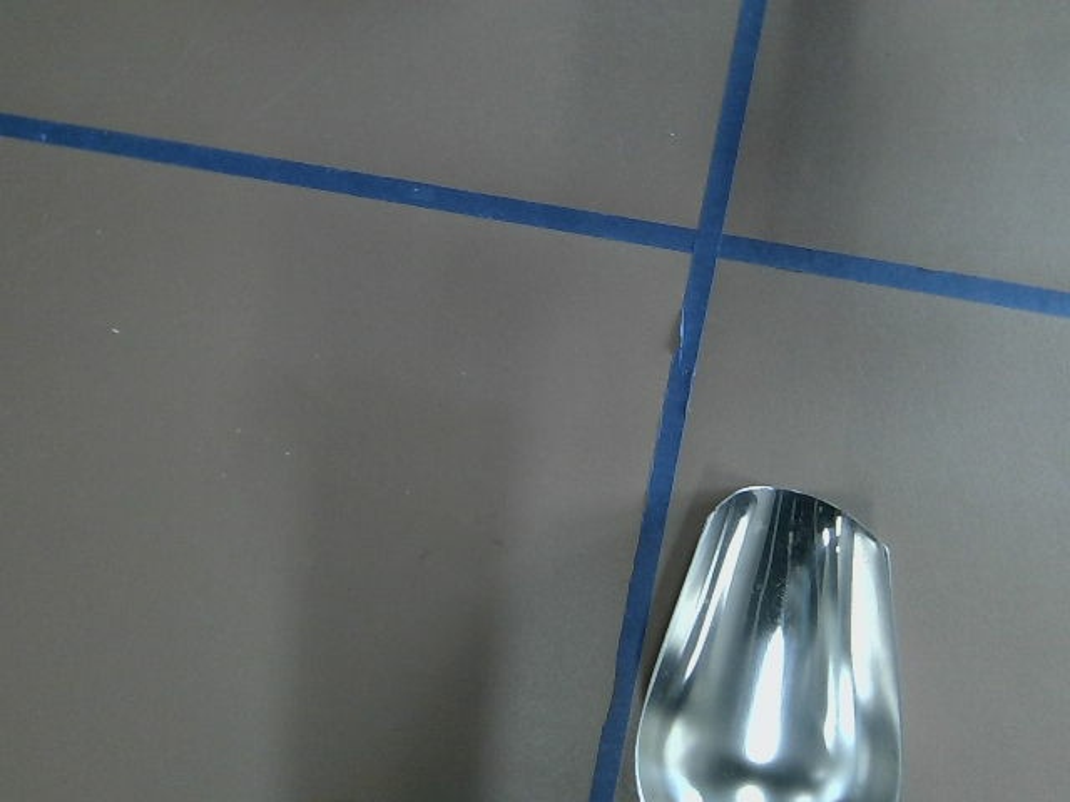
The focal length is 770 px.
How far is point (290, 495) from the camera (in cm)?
33.0
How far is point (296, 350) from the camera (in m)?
0.328
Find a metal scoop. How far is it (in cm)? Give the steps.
Position in the image: (773, 652)
Edge pixels: (661, 644), (895, 644)
Apparent size = 895 - 661 = 234 px
Physical size ~ 9.3 cm
Distance from the camera = focal length * physical size / apparent size = 770 * 9.3 / 234 = 30.6 cm
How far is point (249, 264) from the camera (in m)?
0.328
